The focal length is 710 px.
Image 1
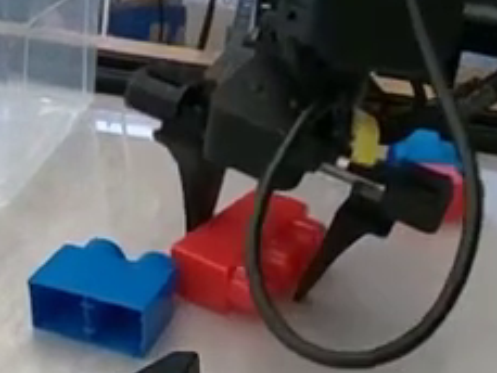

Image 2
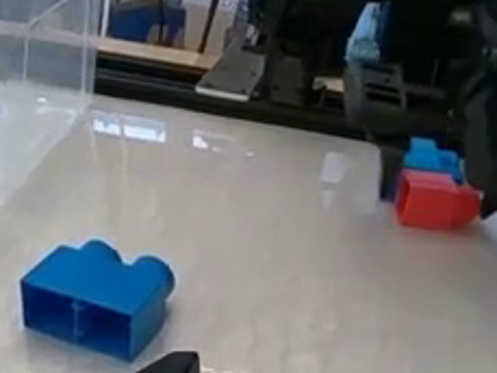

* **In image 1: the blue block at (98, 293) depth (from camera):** 34.3 cm
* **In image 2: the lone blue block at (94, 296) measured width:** 7.2 cm
